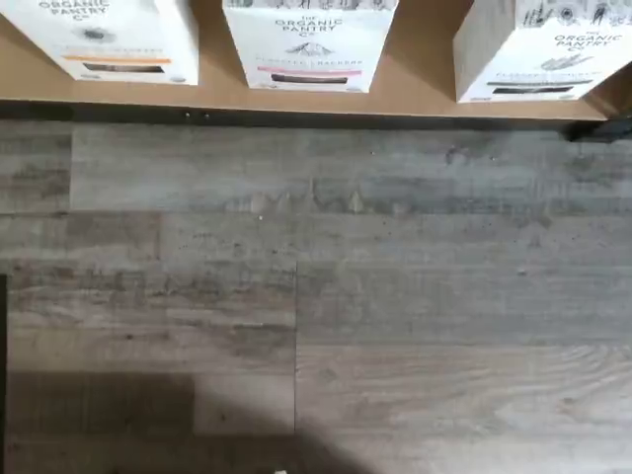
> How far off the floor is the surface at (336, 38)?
208mm
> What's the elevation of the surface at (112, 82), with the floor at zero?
74mm
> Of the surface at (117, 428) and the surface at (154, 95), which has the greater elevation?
the surface at (154, 95)
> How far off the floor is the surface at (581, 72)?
162mm
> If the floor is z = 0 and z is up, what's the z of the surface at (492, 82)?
137mm
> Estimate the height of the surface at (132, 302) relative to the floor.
0mm
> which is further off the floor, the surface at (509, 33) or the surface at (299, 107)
the surface at (509, 33)
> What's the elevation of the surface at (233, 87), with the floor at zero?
71mm
